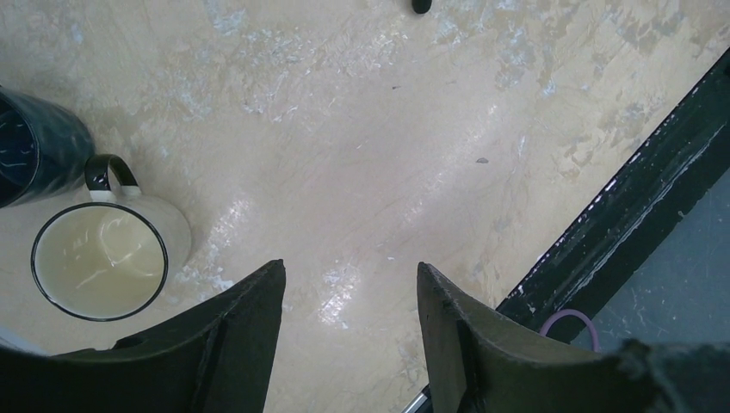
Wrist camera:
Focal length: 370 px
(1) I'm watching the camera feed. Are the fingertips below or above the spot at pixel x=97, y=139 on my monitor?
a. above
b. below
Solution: b
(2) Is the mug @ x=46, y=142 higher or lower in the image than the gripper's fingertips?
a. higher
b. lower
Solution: a
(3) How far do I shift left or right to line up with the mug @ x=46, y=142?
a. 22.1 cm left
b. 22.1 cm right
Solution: a
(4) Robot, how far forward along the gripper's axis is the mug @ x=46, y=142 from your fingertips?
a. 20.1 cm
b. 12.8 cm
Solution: b
